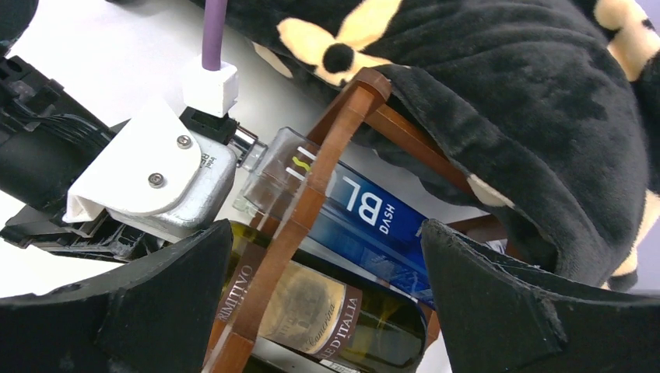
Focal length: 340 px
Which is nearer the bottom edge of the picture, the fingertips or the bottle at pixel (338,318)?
The bottle at pixel (338,318) is closer to the bottom edge than the fingertips.
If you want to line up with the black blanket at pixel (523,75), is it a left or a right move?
The black blanket at pixel (523,75)? right.
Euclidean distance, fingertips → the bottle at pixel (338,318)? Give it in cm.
Estimated at 14.7 cm.
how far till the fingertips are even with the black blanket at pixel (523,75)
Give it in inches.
5.4 in or so.
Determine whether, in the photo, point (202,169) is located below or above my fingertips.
In the photo, point (202,169) is above the fingertips.
